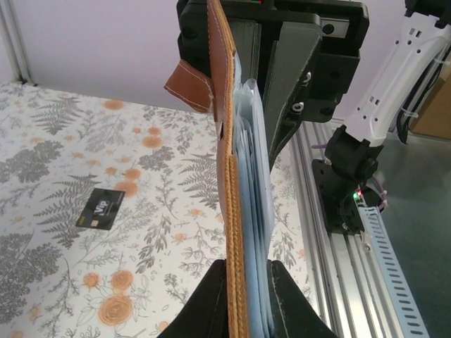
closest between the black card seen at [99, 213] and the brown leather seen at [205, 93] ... the brown leather
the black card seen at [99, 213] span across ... 5 cm
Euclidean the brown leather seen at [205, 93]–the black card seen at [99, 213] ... 40 cm
